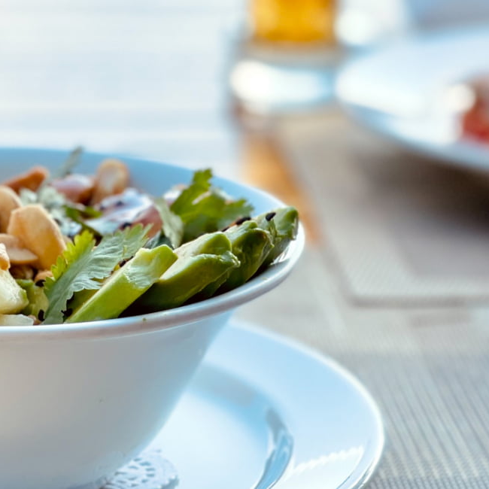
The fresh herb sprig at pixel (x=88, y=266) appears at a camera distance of 18 inches.
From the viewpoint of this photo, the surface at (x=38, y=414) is 18 inches away.
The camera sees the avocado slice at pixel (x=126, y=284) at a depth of 17 inches.
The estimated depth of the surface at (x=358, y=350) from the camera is 24 inches.
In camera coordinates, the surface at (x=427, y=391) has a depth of 23 inches.
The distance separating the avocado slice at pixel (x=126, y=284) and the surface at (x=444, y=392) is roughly 7 inches.
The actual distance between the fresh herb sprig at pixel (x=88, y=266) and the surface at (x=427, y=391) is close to 7 inches.
